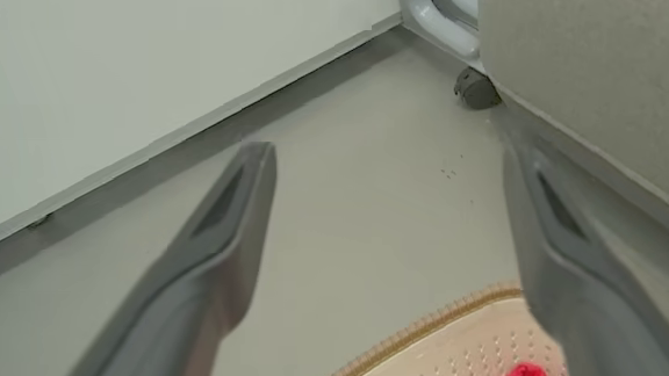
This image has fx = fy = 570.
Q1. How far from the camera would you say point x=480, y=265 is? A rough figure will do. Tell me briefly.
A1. 60cm or so.

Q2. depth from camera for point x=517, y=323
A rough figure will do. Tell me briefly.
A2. Around 43cm.

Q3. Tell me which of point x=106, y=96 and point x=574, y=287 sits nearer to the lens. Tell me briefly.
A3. That would be point x=574, y=287.

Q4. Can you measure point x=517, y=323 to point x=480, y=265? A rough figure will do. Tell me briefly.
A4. I'd say 17cm.

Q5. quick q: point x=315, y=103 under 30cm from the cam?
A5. Nope

